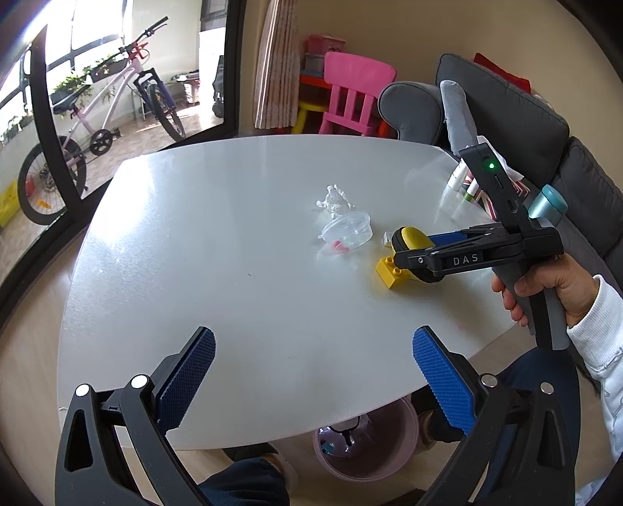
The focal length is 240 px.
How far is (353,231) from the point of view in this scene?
268mm

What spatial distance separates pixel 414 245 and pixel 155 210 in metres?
0.355

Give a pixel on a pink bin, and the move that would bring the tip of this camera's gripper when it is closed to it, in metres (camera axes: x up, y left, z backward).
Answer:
[366,448], offset (-0.438, -0.133, -0.341)

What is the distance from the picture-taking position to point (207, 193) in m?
0.330

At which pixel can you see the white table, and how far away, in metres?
(233, 253), 0.268 metres

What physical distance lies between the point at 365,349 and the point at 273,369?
9.0 cm

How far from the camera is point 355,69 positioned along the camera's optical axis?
841 mm

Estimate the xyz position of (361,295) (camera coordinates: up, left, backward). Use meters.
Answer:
(-0.034, -0.051, -0.257)

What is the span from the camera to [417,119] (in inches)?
24.84

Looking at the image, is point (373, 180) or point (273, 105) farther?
point (273, 105)

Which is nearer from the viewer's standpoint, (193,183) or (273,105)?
(193,183)

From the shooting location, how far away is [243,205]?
32.1 centimetres

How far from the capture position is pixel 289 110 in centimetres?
118.7

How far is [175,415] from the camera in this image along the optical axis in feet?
0.209

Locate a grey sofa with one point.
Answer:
(506, 116)

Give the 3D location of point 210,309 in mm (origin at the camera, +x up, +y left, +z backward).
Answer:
(-45, 105, -222)

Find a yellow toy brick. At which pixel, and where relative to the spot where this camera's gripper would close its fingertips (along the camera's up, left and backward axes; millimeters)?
(390,272), offset (25, -85, -128)

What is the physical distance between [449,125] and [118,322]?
0.901 metres

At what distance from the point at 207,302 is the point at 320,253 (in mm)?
140

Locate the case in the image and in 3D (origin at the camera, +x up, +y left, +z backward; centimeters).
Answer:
(415, 238), at (2.9, -11.1, -24.8)

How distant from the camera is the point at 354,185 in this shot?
1.278 feet

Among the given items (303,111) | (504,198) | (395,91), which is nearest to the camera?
(504,198)
